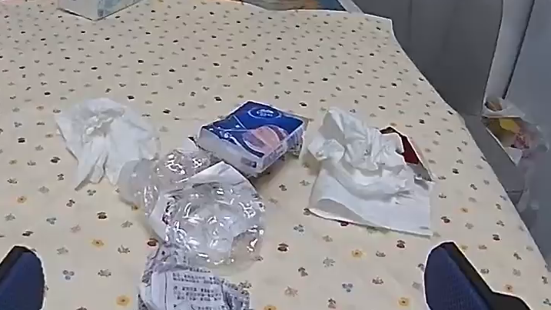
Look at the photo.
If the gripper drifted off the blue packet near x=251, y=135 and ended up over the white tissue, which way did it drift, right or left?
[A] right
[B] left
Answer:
B
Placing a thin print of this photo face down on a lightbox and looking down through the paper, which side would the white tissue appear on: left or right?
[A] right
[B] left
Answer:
A
